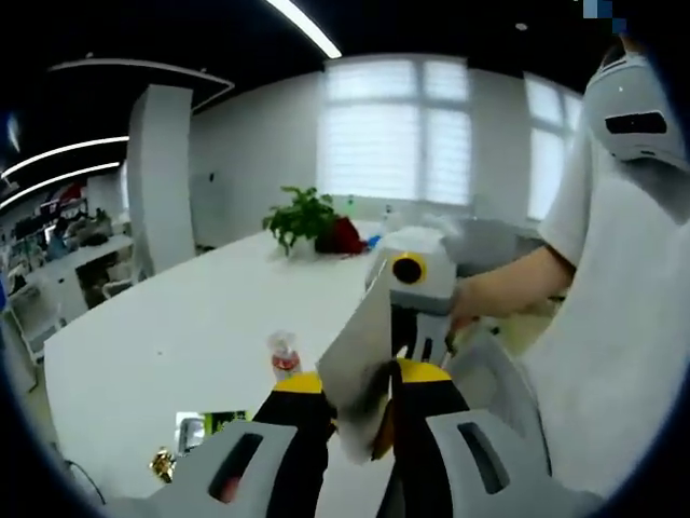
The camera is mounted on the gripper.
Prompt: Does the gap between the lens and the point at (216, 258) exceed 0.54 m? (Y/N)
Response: Y

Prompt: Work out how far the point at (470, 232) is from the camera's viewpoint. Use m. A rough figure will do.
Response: Approx. 1.66 m

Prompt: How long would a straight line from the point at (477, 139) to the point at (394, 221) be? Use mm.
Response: Approx. 1445 mm

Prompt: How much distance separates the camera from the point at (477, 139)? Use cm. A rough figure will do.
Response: Approx. 194 cm

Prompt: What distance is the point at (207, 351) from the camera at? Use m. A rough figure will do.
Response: Approx. 0.47 m

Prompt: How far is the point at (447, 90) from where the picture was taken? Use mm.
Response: Approx. 1839 mm

